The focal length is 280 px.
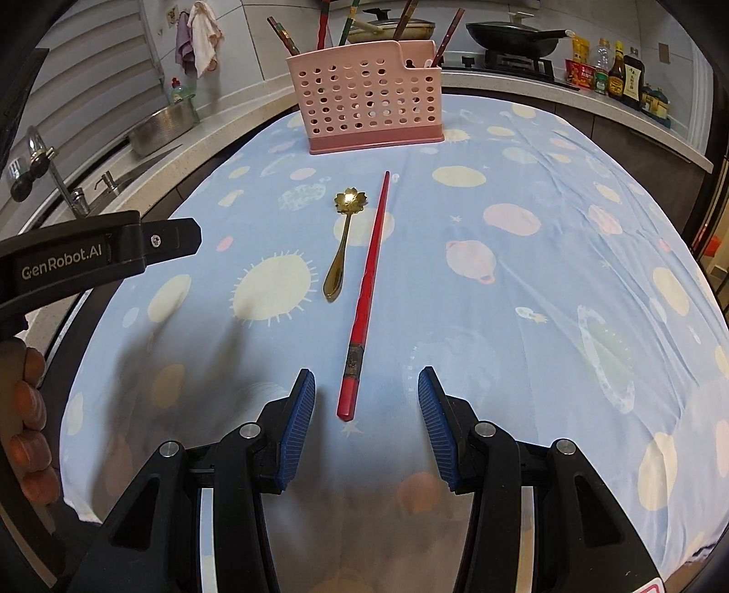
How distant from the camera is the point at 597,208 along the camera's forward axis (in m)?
0.199

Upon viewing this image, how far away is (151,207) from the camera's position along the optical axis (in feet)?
1.062

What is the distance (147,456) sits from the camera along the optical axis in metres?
0.119

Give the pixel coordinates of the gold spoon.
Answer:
(342, 241)

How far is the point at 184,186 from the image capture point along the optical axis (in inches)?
15.07

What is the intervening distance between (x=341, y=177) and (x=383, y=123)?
0.108 m

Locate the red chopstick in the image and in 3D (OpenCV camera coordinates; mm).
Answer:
[369,278], at (2, -18, 179)

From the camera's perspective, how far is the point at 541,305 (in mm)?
148

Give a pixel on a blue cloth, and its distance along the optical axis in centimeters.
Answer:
(523,283), 16.0 centimeters

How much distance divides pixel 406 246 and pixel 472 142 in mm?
233

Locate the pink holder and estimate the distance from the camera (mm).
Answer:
[369, 95], 273 mm

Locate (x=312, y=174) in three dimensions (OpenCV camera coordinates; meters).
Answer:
(-0.061, -0.149, 0.292)

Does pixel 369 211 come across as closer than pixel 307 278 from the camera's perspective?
No

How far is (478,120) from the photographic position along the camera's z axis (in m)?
0.372

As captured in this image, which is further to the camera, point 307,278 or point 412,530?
point 307,278

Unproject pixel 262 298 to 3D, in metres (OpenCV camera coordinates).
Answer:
(-0.071, -0.006, 0.185)

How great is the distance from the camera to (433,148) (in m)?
0.302

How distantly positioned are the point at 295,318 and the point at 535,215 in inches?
8.10

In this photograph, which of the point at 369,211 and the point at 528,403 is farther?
the point at 369,211

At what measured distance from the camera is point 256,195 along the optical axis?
0.927ft

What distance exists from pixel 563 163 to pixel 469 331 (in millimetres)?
301
